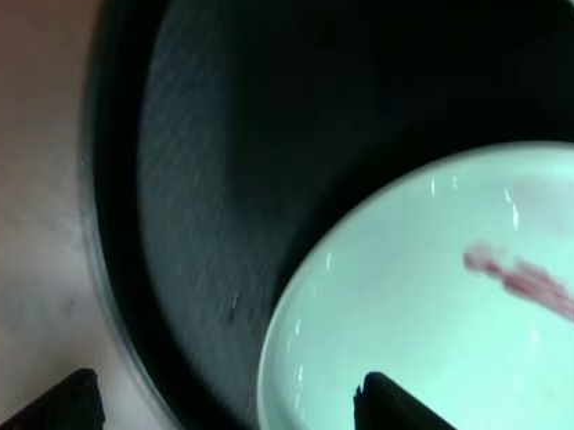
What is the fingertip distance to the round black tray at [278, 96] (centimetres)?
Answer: 10.7 centimetres
